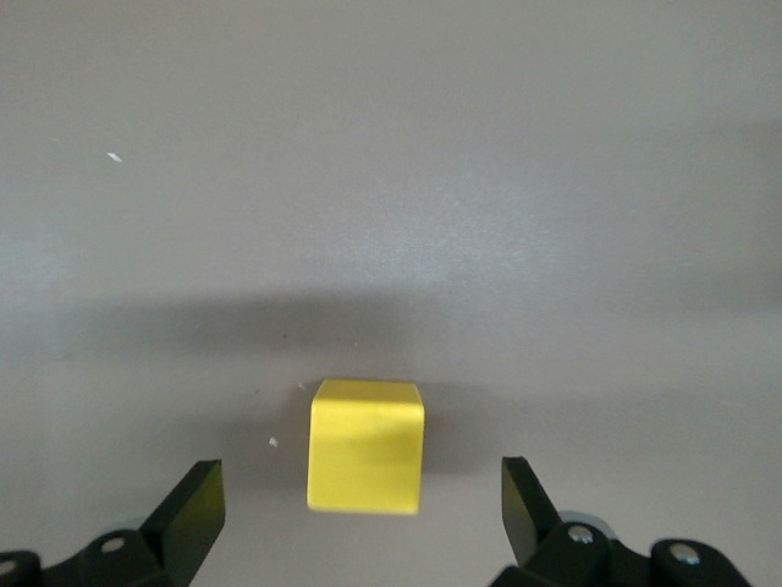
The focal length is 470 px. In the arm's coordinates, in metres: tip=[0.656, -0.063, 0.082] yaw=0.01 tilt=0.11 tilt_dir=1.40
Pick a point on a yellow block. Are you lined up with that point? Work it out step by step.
Yellow block: pixel (368, 422)
Spot straight below the gripper: (366, 430)
Offset right in the image ≈ 0.001 m
Offset up in the image ≈ 0.003 m
Image right, in the arm's axes = (cos(yaw), sin(yaw)) = (cos(0.01), sin(0.01)) = (1.000, 0.010)
Image up, in the arm's axes = (-sin(yaw), cos(yaw)) = (-0.010, 1.000)
Move = offset right · image right + offset up · image up = 0.001 · (1.000, 0.010) + 0.003 · (-0.010, 1.000) = (0.001, 0.003) m
Goal = tip + move = (0.656, -0.063) + (0.001, 0.003) = (0.657, -0.060) m
Distance to move = √(0.001² + 0.003²) = 0.003 m
Lined up (within 0.02 m)? 0.003 < 0.02, so yes
